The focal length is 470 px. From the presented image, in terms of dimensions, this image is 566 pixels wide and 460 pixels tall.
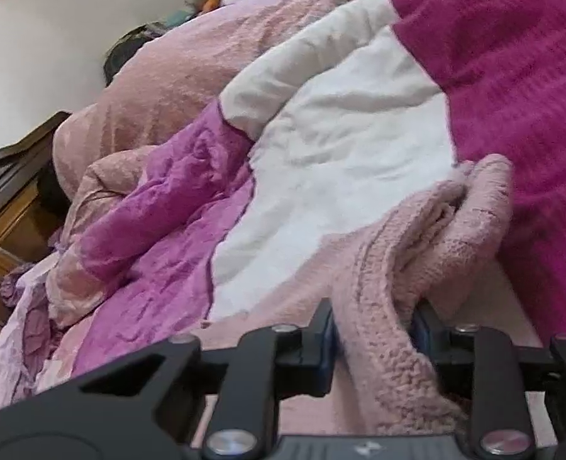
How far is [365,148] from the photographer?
0.436 meters

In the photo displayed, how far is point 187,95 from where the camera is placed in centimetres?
107.7

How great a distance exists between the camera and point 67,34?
2394 mm

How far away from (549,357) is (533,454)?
1.36 inches

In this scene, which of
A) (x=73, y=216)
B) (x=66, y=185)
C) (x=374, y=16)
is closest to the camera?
(x=374, y=16)

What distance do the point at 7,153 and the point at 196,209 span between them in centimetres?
147.6

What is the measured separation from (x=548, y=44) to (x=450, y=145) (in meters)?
0.120

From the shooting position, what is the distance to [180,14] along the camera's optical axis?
2.479 metres

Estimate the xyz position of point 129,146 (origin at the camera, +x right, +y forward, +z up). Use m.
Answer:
(-0.397, 1.137, 0.203)

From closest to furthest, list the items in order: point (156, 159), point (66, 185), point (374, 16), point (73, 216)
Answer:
point (374, 16), point (156, 159), point (73, 216), point (66, 185)

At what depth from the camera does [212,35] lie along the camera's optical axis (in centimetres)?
111.0

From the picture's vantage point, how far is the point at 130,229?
727 millimetres

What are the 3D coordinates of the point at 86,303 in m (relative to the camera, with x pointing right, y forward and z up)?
(-0.387, 0.849, -0.146)

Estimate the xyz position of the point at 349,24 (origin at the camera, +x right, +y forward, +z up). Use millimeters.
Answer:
(80, 557, 264)

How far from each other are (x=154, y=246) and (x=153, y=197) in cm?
7.5

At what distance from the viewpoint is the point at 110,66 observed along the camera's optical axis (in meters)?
2.469

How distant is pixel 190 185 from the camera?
70.3cm

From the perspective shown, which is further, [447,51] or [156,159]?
[156,159]

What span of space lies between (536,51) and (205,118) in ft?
1.706

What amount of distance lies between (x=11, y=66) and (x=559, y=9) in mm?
2370

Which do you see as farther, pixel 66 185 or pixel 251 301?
pixel 66 185

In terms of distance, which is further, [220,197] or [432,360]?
[220,197]

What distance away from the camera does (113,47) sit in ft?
8.354
